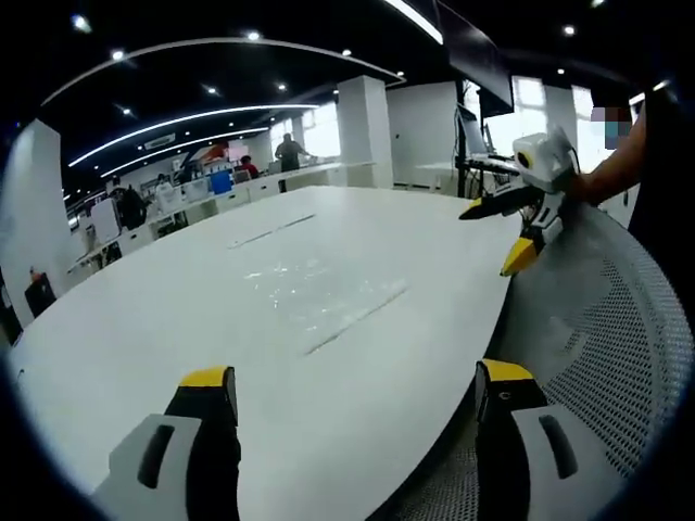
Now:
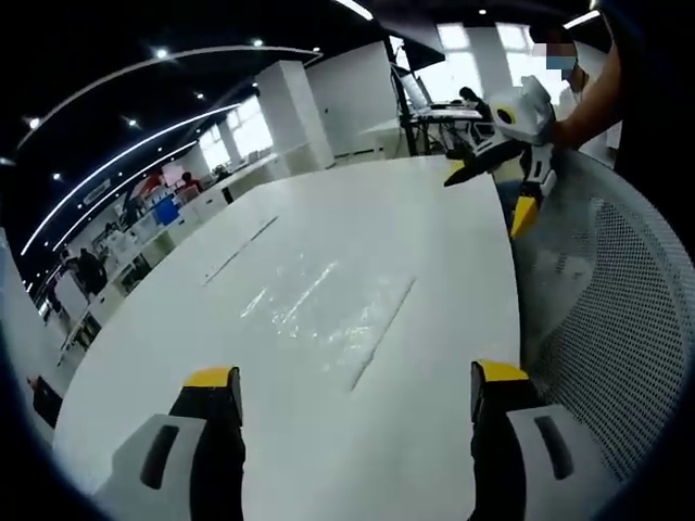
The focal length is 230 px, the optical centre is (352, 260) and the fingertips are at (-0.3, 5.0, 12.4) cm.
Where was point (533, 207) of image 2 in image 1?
[530, 249]
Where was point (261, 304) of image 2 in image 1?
[269, 275]
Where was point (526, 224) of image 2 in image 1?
[519, 263]
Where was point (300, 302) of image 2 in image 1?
[301, 281]
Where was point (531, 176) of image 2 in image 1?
[536, 220]
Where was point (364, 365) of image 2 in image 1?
[328, 339]
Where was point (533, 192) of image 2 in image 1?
[534, 236]
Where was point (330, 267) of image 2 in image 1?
[340, 262]
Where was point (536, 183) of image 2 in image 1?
[539, 228]
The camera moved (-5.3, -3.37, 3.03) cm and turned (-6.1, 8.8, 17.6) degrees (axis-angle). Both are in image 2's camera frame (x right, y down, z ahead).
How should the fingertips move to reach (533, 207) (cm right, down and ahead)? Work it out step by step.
In image 1: (530, 249)
Lens distortion: too large to triangulate
Depth by eye ~ 18.8 cm
Right of the camera ~ 19.7 cm
Down from the camera ~ -5.8 cm
From the fingertips = (right, down, depth) - fingertips = (19.7, -5.8, 18.8) - (-0.3, 5.0, 12.4) = (20.0, -10.8, 6.4) cm
Would closing now pinch that exact spot? no
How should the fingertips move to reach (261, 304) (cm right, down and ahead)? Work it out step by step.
In image 1: (269, 275)
Lens distortion: too large to triangulate
Depth by eye ~ 34.5 cm
Right of the camera ~ -14.7 cm
Down from the camera ~ 7.0 cm
From the fingertips = (right, down, depth) - fingertips = (-14.7, 7.0, 34.5) - (-0.3, 5.0, 12.4) = (-14.4, 2.0, 22.1) cm
Would closing now pinch that exact spot? no
